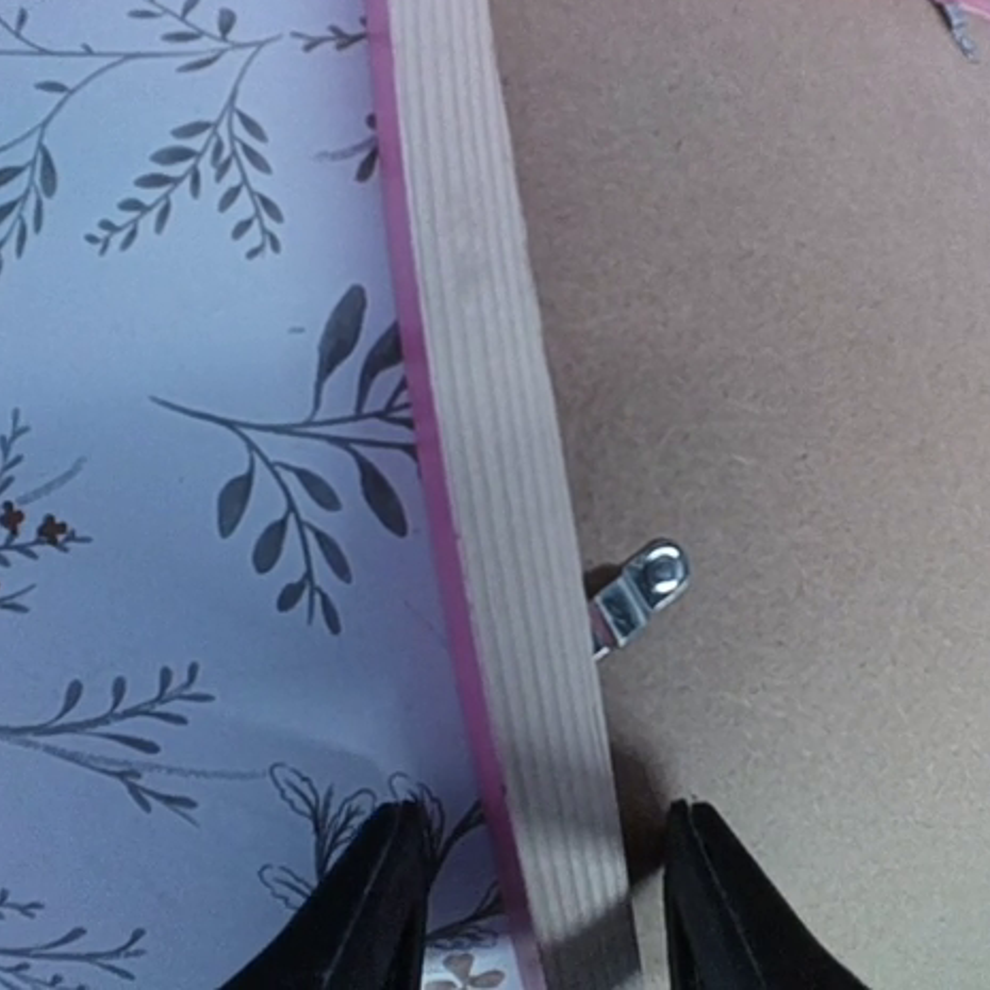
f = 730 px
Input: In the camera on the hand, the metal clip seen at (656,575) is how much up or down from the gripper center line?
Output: up: 0.030 m
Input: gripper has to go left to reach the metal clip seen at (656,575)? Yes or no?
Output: no
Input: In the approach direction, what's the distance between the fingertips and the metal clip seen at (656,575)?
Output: 0.022 m
